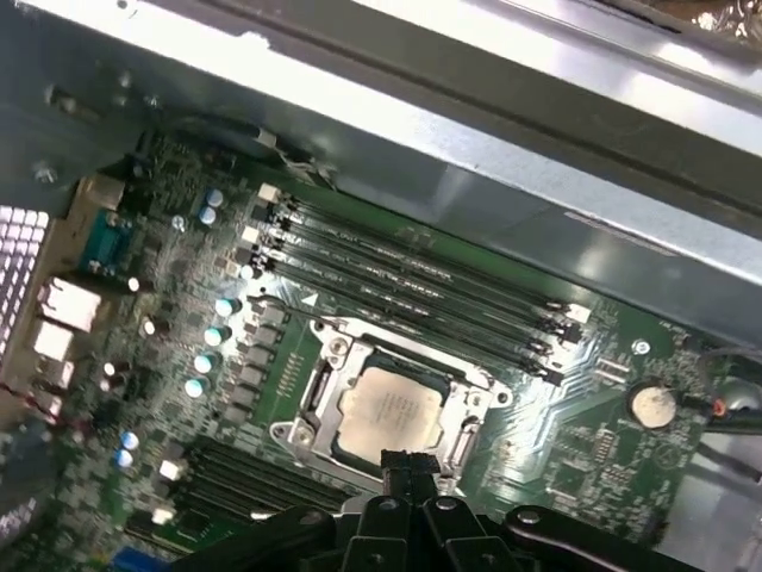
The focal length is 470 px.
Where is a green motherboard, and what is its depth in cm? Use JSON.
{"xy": [300, 328], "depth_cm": 23.1}
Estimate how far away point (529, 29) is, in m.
0.25
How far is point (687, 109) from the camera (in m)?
0.24
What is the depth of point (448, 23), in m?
0.25
